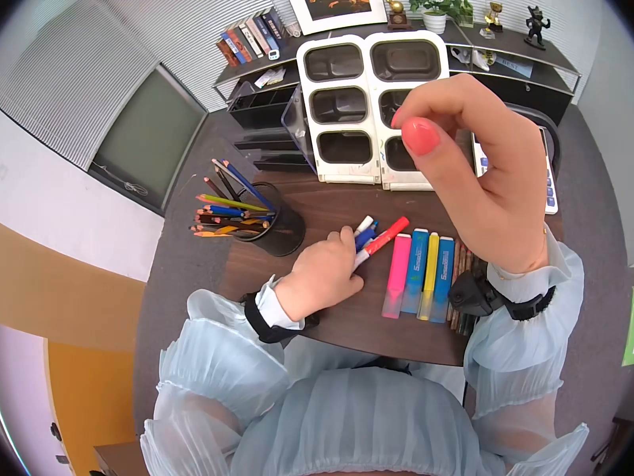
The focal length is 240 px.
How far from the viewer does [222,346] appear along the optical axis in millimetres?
245

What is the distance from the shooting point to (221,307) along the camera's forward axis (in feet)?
0.964

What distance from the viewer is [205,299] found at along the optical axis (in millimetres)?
318

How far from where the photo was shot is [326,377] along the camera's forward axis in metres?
0.311

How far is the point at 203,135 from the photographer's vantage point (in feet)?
5.701

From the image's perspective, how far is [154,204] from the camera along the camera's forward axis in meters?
1.552

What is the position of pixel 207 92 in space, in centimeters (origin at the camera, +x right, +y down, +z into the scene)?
(-94.5, -125.4, 167.3)

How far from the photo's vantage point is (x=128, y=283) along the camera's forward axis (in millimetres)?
1318

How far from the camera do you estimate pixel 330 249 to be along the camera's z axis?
294 millimetres

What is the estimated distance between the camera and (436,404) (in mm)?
219

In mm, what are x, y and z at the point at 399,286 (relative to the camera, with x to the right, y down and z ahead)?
(113, 66, 315)

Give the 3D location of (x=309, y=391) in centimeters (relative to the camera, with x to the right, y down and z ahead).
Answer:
(-1.0, 20.2, 27.6)

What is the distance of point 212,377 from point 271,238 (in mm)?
230

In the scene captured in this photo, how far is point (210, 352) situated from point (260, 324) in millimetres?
69
